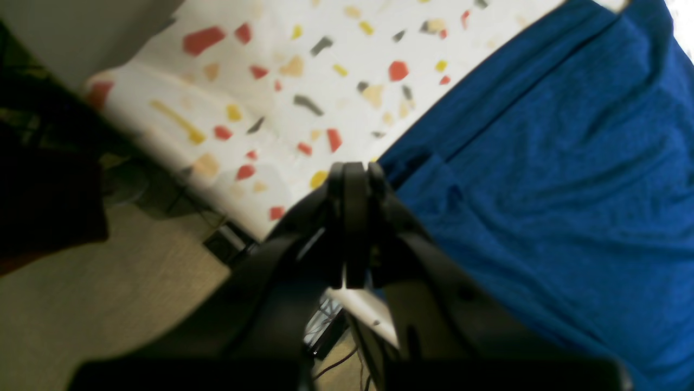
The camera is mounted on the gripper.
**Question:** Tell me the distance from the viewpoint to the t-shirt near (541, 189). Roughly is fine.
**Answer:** 8 inches

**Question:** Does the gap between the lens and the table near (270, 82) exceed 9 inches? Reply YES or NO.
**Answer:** NO

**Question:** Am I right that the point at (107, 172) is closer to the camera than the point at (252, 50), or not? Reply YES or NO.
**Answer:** NO

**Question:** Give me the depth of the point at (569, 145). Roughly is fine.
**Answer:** 8 inches

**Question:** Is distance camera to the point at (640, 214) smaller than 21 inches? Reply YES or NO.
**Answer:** YES

